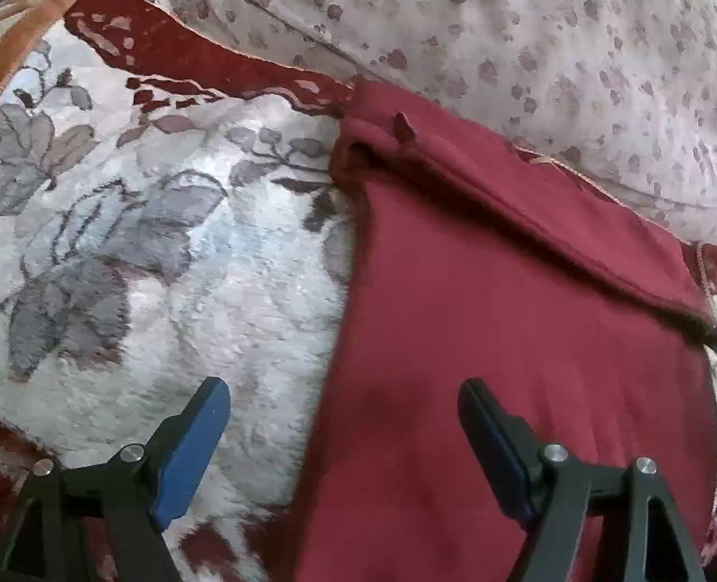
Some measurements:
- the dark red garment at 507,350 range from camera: 15 centimetres
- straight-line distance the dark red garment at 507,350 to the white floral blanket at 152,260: 17 centimetres
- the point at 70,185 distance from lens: 17 centimetres
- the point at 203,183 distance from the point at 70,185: 11 centimetres
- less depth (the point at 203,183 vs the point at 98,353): the point at 98,353
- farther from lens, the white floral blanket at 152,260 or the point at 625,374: the point at 625,374
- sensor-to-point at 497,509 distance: 11 centimetres
